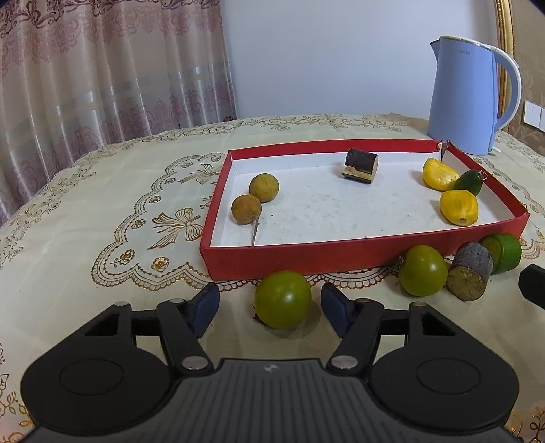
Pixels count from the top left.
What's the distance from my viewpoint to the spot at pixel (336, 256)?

~16.6 cm

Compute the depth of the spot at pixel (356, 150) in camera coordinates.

~27.0 cm

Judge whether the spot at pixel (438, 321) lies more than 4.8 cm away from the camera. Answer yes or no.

yes

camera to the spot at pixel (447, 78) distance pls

~33.6 cm

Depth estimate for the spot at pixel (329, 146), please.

~31.1 cm

